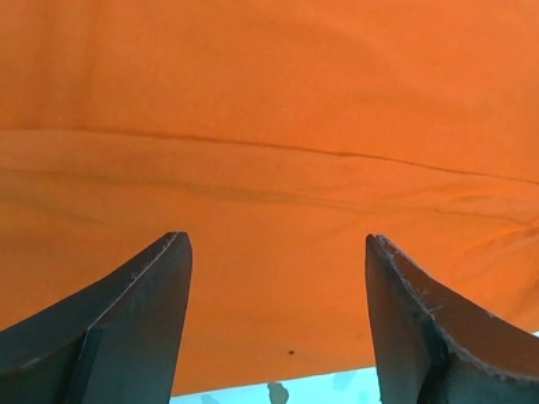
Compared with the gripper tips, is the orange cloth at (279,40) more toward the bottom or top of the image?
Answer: top
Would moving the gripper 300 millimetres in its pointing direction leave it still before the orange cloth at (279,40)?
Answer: nope
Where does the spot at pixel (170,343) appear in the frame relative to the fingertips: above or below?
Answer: below
